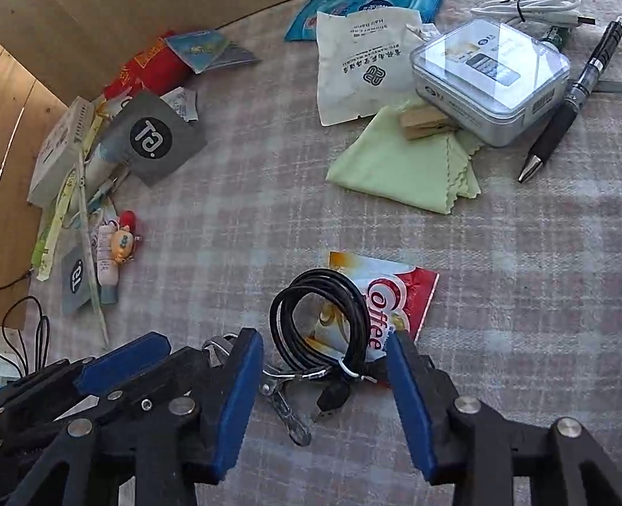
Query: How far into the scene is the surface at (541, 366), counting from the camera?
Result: 138 millimetres
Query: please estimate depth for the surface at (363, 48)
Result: 199 millimetres
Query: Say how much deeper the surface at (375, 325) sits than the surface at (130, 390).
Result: 53 millimetres
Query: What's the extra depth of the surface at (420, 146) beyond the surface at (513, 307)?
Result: 32 millimetres
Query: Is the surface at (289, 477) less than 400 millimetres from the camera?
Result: yes
